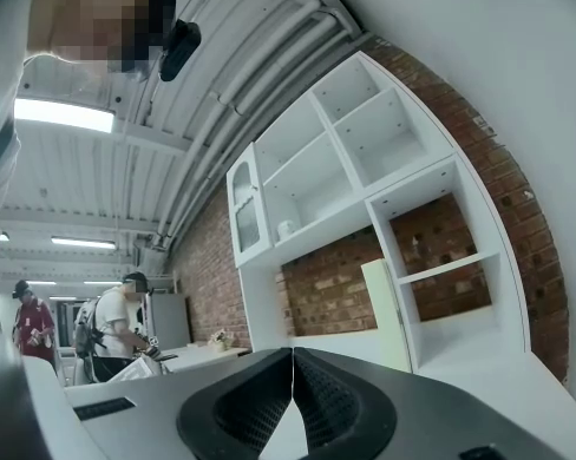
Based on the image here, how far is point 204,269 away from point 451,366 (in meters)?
2.14

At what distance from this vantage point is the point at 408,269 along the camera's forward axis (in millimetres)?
602

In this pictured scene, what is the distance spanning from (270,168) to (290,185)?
19.2 cm

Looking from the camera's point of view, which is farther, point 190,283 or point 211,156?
point 190,283

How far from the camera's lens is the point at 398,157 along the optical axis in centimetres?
64.5

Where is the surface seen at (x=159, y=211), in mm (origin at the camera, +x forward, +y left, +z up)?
(2576, 2048, 346)

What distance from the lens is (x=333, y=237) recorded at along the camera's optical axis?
0.75 m

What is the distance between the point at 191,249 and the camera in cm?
231.3

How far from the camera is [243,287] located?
85.4 cm

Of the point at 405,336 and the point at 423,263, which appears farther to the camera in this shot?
the point at 423,263

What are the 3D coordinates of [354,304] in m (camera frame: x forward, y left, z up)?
(0.729, -0.304, -0.337)

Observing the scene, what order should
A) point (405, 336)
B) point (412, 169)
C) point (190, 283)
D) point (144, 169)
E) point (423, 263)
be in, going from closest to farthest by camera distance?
point (405, 336) → point (412, 169) → point (423, 263) → point (144, 169) → point (190, 283)

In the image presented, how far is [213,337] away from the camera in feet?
3.99

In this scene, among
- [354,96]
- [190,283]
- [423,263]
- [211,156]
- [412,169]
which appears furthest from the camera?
[190,283]

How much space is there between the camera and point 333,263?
2.783ft

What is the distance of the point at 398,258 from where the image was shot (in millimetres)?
497

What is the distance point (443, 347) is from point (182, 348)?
222.3 centimetres

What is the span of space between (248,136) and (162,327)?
2.44 m

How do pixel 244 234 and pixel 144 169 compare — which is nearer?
pixel 244 234

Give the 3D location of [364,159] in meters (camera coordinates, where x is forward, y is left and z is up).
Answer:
(0.746, -0.333, 0.322)

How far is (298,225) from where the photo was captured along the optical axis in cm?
90.8

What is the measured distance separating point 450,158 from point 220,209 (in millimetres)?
1852

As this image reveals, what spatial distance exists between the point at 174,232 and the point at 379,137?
2.81 m
